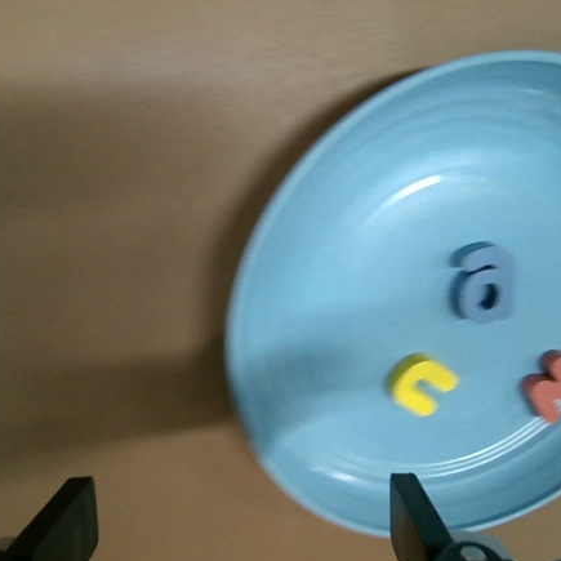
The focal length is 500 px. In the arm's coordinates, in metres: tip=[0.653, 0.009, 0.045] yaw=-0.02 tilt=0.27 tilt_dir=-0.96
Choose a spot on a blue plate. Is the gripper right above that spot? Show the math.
Blue plate: pixel (539, 155)
Spot straight below the gripper: (231, 405)
Error right in the image ≈ 0.123 m
Error up in the image ≈ 0.098 m
Image right, in the arm's axes = (cos(yaw), sin(yaw)) = (cos(-0.02), sin(-0.02)) = (1.000, -0.020)
Image up, in the arm's axes = (-sin(yaw), cos(yaw)) = (0.020, 1.000)
Move = error right × image right + error up × image up = 0.123 × (1.000, -0.020) + 0.098 × (0.020, 1.000) = (0.125, 0.096) m
Target = tip + move = (0.653, 0.009) + (0.125, 0.096) = (0.778, 0.105) m
Distance to move = √(0.125² + 0.096²) = 0.158 m
Lined up (within 0.02 m)? 0.158 ≥ 0.02, so no
